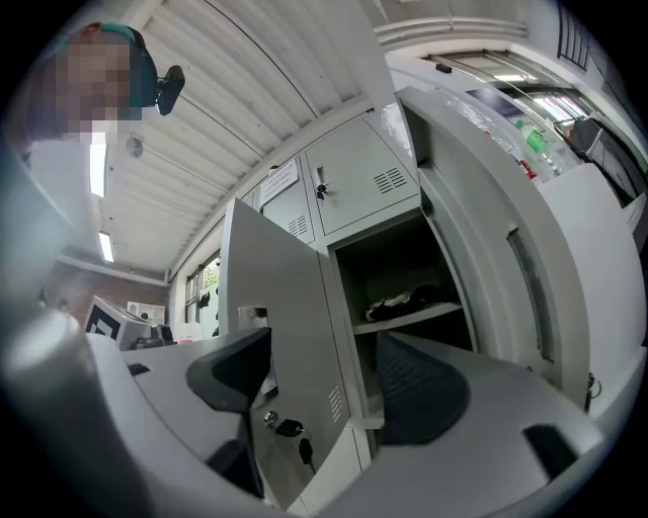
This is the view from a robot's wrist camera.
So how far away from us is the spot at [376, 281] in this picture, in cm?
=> 64.0 centimeters.
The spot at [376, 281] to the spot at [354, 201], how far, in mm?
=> 390 millimeters.
